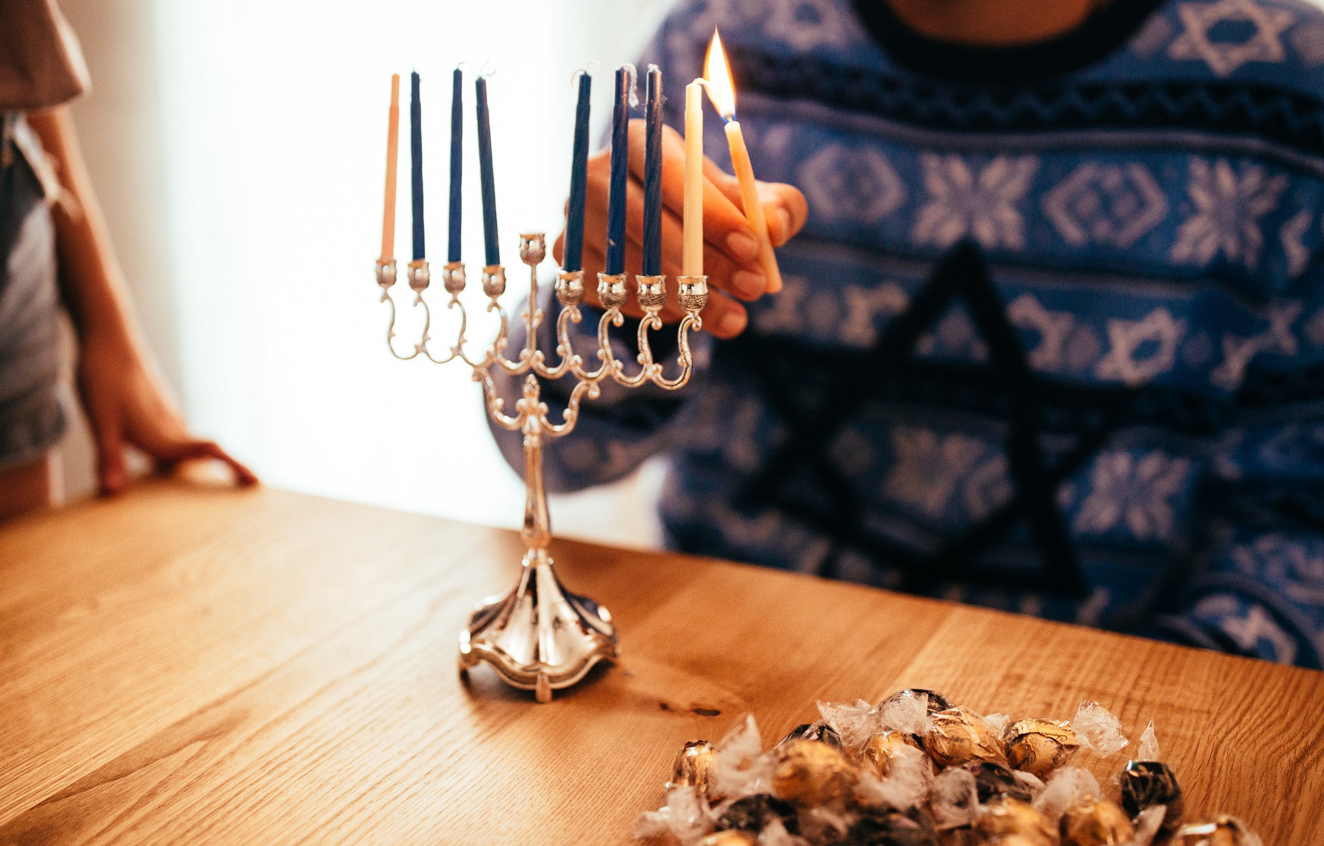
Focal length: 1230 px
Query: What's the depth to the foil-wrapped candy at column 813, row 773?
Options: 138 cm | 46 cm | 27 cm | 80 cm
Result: 46 cm
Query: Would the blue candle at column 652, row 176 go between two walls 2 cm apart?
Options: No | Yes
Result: Yes
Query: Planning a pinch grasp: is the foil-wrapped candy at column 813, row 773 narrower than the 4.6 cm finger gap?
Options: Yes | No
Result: Yes
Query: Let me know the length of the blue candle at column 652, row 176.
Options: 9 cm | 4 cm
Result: 9 cm
